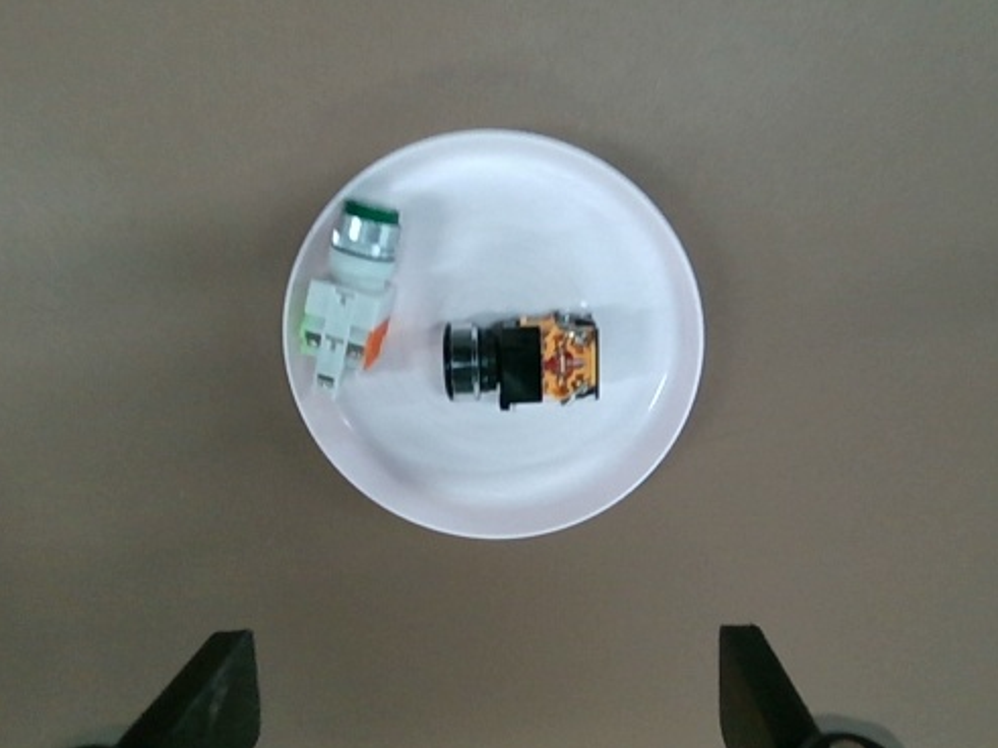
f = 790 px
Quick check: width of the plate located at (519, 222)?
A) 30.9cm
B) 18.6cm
B
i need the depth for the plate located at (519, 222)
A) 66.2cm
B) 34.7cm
B
